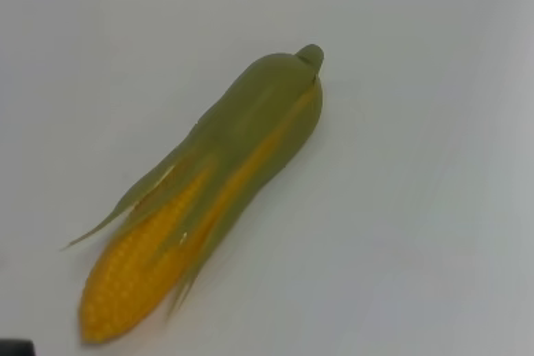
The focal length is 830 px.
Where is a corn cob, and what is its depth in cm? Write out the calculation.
Pixel: (186, 204)
Endpoints: (80, 318), (319, 82)
Span in the image = sqrt((319 - 80)**2 + (318 - 82)**2) = 336 px
Actual span ~ 17.1 cm
Distance = focal length * actual span / span in the image = 830 * 17.1 / 336 = 42.2 cm
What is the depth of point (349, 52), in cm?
51.4
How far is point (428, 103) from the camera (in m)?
0.48
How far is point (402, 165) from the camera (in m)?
0.46
